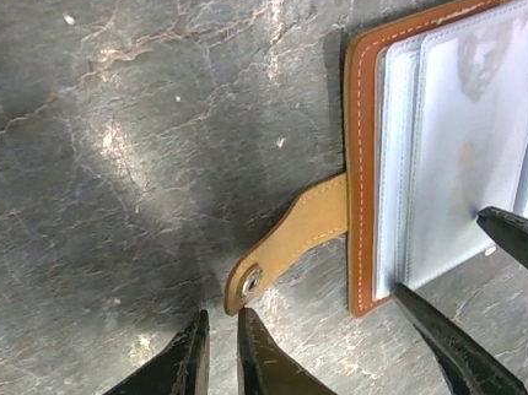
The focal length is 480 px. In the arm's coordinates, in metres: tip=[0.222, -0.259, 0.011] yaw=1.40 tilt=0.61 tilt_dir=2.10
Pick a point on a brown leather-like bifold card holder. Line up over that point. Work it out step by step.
Brown leather-like bifold card holder: at (472, 93)
Where the gripper would land: (213, 315)
Error right in the picture: about 0.086 m
Error up in the picture: about 0.064 m
Picture right, in the arm's axes = (cos(yaw), sin(yaw)) = (cos(1.40), sin(1.40)) = (0.170, 0.985)
Picture up, in the arm's axes = (-sin(yaw), cos(yaw)) = (-0.985, 0.170)
Move = error right * picture right + error up * picture up = 0.086 * (0.170, 0.985) + 0.064 * (-0.985, 0.170) = (-0.048, 0.096) m
Goal = tip + move = (0.222, -0.259) + (-0.048, 0.096) = (0.174, -0.163) m
Length of the move = sqrt((-0.048)^2 + 0.096^2) = 0.107 m
Lined up to begin with (within 0.02 m)? 0.107 >= 0.02, so no
